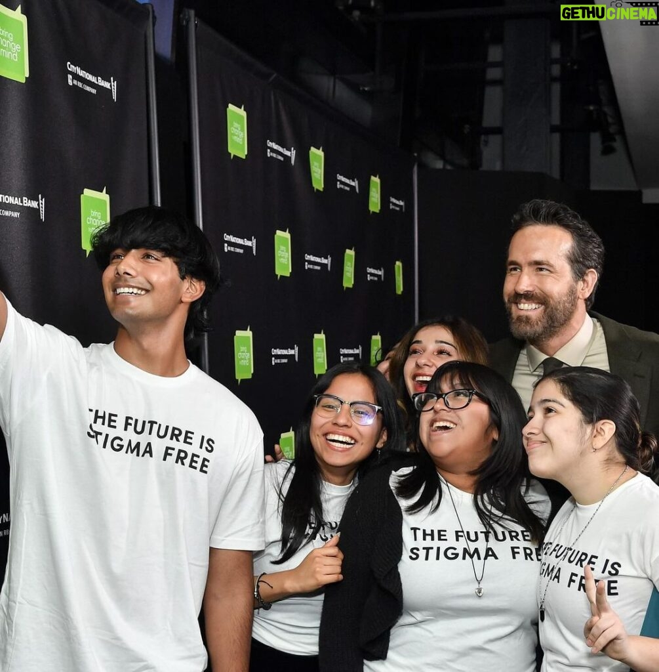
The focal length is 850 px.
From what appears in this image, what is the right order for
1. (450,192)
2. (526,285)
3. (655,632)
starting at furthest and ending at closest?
(450,192), (526,285), (655,632)

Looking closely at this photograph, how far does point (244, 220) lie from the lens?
3.43 meters

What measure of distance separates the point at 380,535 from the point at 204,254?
826mm

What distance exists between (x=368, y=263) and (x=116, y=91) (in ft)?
7.59

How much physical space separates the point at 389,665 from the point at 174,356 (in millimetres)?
915

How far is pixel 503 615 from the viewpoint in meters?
2.09

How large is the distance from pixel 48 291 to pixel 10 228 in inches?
8.6

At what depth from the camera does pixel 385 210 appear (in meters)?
5.01

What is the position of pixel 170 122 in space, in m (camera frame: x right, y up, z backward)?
(-0.62, 0.83, -3.29)

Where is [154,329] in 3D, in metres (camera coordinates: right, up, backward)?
(-0.41, 0.01, -1.98)

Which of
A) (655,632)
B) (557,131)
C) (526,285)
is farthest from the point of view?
(557,131)

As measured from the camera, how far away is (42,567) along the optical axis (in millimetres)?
1791

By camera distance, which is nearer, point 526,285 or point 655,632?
point 655,632

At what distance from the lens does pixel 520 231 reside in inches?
115

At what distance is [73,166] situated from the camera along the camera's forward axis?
2389 mm

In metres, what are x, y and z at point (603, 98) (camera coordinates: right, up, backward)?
(3.22, 2.78, -9.94)

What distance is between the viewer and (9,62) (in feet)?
6.99

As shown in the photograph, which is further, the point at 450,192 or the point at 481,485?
the point at 450,192

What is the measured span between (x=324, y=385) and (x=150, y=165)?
952 millimetres

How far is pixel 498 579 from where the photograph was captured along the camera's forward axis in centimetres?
208

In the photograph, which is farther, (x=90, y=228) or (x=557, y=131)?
(x=557, y=131)

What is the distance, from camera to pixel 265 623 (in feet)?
7.48

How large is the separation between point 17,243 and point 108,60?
29.2 inches
